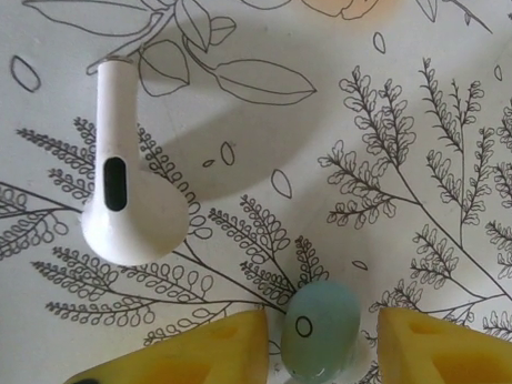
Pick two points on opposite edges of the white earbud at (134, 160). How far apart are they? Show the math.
Actual size ≈ 3.2 cm
Edges: (134, 66), (134, 264)
Size in pixels = 264 − 66 = 198 px
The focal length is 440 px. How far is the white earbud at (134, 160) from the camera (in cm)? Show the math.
Depth = focal length × actual size / size in pixels = 440 × 3.2 / 198 = 7.1 cm
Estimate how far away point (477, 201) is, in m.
0.117
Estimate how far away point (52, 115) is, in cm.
6.9
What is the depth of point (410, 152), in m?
0.103
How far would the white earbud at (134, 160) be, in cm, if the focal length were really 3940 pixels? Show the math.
Depth = focal length × actual size / size in pixels = 3940 × 3.2 / 198 = 63.7 cm
